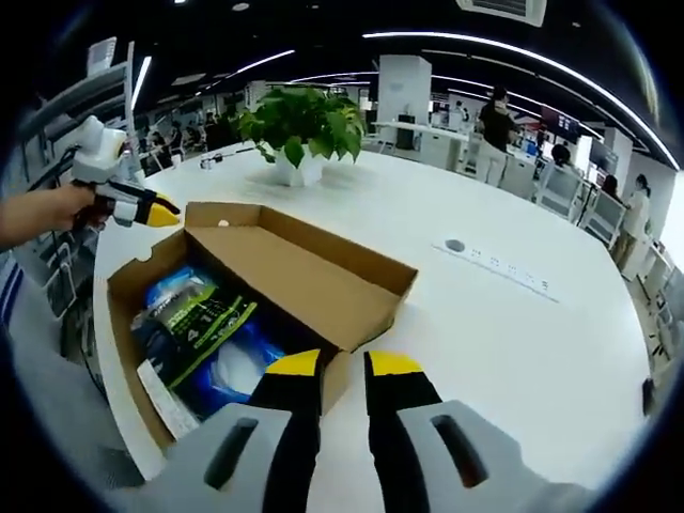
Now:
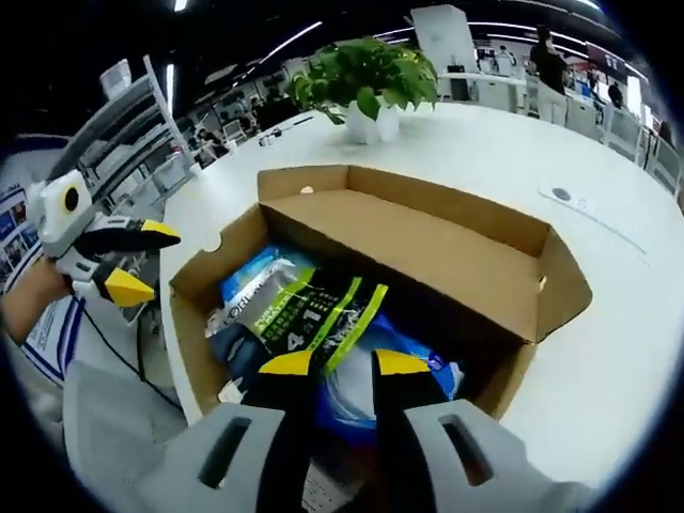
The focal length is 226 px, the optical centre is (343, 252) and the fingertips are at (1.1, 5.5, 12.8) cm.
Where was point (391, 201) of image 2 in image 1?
[289, 241]
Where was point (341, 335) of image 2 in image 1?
[222, 332]
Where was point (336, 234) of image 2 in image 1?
[230, 263]
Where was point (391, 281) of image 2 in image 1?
[259, 301]
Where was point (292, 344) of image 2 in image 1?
[190, 336]
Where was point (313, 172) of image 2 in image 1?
[231, 208]
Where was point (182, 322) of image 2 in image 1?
[114, 314]
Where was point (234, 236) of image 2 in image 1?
[162, 252]
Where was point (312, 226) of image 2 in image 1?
[216, 255]
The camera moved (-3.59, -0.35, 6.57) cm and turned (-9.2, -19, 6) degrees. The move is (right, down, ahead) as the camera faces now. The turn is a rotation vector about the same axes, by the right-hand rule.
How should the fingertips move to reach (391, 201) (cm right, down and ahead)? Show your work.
Same point in image 1: (289, 241)
Lens distortion: too large to triangulate
Depth by eye ≈ 29.4 cm
Right of the camera ≈ 6.5 cm
Down from the camera ≈ -6.9 cm
Offset = (right, down, depth) - fingertips = (6.5, -6.9, 29.4) - (1.1, 5.5, 12.8) = (5.4, -12.4, 16.6) cm
Would closing now pinch that exact spot? no
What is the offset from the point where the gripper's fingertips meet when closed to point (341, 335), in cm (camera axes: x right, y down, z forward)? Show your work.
Same point in image 1: (222, 332)
Lens distortion: too large to triangulate
Depth by eye ≈ 13.3 cm
Right of the camera ≈ -0.1 cm
Down from the camera ≈ 5.1 cm
Offset = (right, down, depth) - fingertips = (-0.1, 5.1, 13.3) - (1.1, 5.5, 12.8) = (-1.2, -0.4, 0.5) cm
Would closing now pinch that exact spot? maybe
